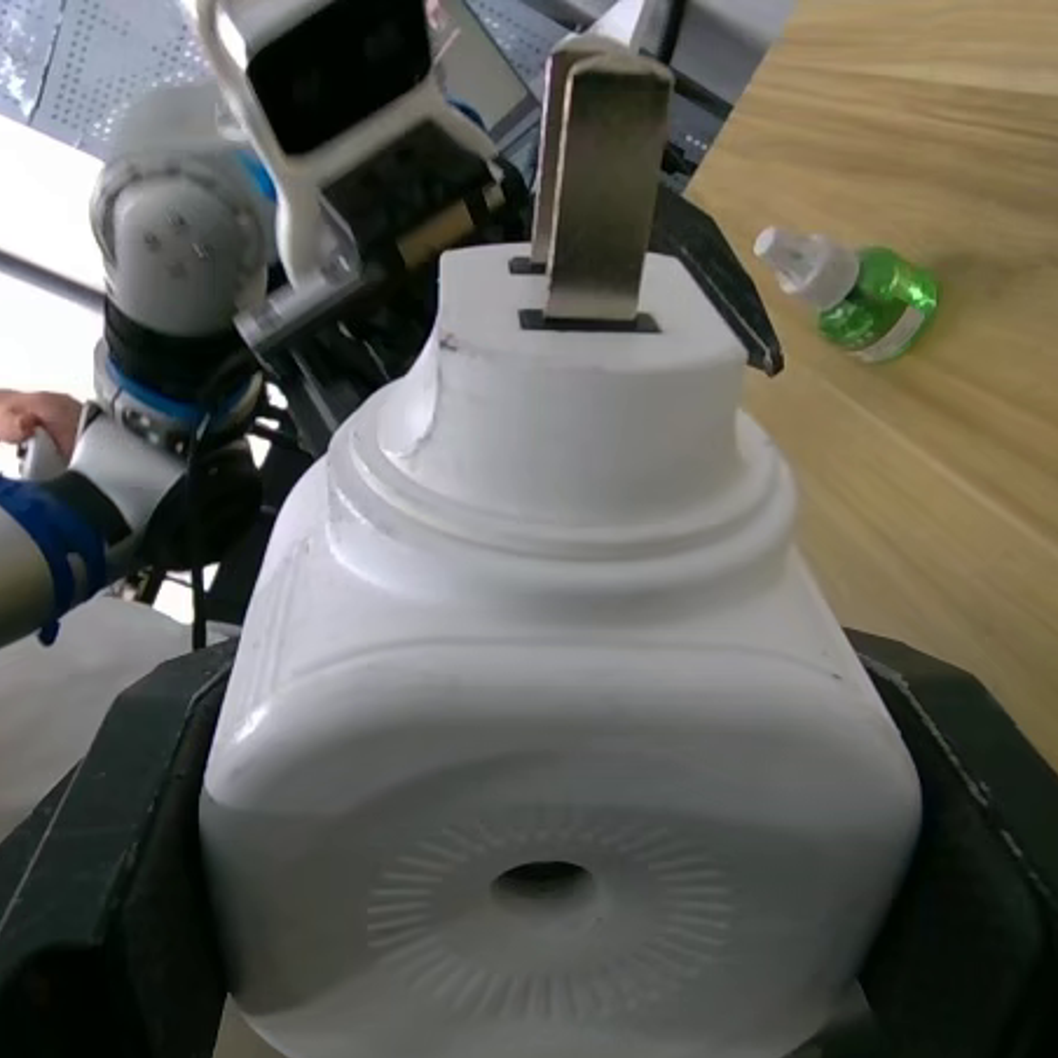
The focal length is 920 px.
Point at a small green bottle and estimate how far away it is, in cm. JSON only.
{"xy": [871, 298], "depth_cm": 39.2}
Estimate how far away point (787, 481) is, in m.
0.074
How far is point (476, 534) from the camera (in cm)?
6.5
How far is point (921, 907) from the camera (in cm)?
7.1
